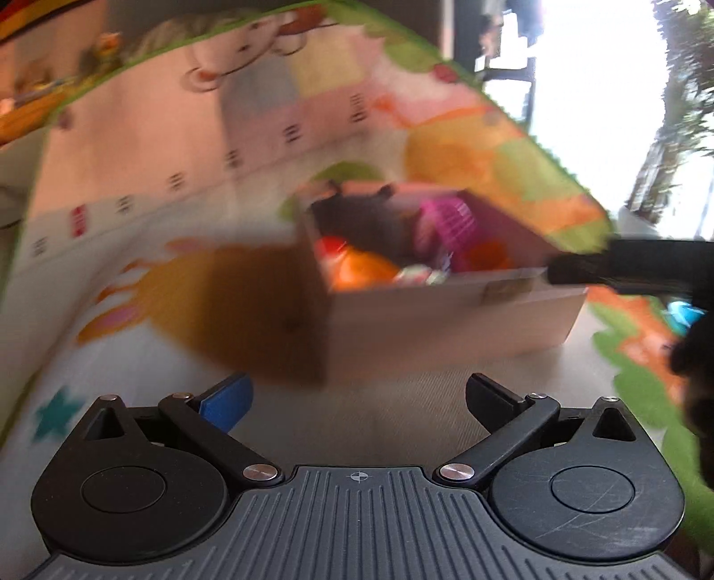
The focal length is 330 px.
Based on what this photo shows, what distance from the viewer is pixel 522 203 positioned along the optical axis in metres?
0.429

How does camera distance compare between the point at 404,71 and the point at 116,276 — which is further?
the point at 404,71

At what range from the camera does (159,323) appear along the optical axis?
20.2 centimetres

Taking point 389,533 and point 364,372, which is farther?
point 364,372

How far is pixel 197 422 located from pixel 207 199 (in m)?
0.437

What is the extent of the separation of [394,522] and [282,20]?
61.6cm

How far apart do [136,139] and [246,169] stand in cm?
21.1

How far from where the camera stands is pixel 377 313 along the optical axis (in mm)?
167

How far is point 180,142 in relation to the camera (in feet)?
1.420

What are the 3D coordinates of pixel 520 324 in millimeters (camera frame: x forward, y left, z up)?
(202, -108, -20)

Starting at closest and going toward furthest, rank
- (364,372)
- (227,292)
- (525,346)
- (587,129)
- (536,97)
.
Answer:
(364,372)
(525,346)
(227,292)
(587,129)
(536,97)

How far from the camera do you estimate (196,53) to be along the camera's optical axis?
40.1 cm

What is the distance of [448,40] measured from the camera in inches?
24.05

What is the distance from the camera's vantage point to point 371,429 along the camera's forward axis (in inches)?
6.48

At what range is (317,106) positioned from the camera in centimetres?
42.5

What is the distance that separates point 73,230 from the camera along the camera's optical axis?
0.400 m

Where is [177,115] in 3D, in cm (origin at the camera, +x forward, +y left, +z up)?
(42.0, 28.7, 28.6)

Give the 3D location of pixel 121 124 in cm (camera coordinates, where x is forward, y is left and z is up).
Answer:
(39.8, 39.3, 28.4)

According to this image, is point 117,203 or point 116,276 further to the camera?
point 117,203

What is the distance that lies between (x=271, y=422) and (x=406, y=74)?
48.0 centimetres

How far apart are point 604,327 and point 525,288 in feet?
0.494

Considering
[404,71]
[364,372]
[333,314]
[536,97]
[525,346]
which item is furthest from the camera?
[536,97]

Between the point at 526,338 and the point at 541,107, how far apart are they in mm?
2891
